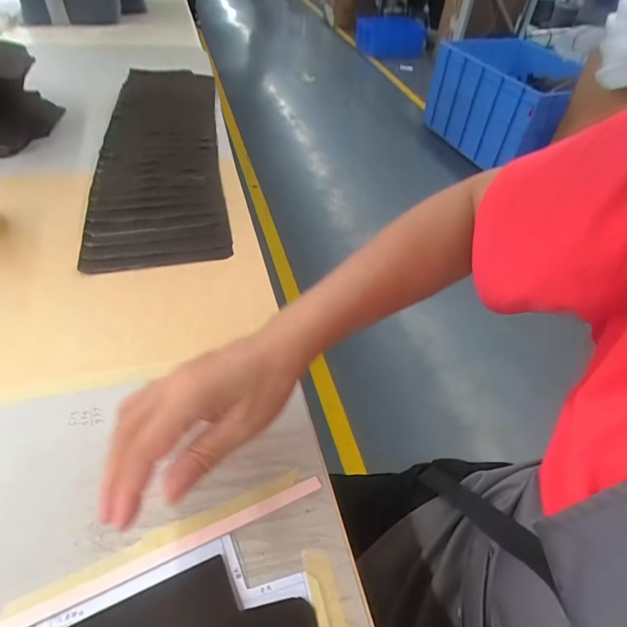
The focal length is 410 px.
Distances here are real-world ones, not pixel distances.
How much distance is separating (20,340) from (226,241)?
236mm

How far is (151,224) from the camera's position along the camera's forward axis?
0.518 metres

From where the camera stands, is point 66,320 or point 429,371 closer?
point 66,320

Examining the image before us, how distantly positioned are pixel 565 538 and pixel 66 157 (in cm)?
72.8

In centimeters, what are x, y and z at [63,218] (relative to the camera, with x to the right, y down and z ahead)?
(-31.4, -11.8, 51.8)

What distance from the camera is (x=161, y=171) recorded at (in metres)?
0.587

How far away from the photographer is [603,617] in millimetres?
205

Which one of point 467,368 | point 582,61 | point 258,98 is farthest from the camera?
point 258,98

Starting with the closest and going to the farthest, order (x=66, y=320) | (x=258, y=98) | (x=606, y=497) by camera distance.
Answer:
1. (x=606, y=497)
2. (x=66, y=320)
3. (x=258, y=98)

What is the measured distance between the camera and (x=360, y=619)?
261 mm

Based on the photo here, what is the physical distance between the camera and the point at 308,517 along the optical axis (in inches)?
11.87

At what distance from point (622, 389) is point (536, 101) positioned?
190.8cm

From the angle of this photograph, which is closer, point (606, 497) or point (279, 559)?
point (606, 497)

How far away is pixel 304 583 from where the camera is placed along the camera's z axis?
0.892ft

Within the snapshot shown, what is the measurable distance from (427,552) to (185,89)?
86.2 centimetres

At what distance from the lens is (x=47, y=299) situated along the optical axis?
0.431 m

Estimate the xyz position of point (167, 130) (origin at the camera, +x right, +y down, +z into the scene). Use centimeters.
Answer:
(-24.1, -30.0, 68.4)

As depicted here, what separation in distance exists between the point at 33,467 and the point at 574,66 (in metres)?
2.525

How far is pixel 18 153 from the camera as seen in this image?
61.0cm

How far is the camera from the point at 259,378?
0.259 metres

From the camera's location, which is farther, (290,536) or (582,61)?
(582,61)

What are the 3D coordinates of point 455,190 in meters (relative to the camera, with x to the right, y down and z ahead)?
(0.123, -0.106, 0.358)

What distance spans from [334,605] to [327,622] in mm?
10
